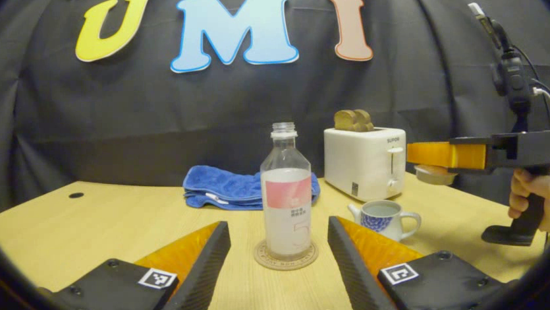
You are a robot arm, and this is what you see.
camera-to-lidless teapot at (x=384, y=217) distance (cm)	25.4
distance from camera to the round coaster at (x=285, y=257) (cm)	28.0
the spot at pixel (x=159, y=194) range from camera (cm)	56.1
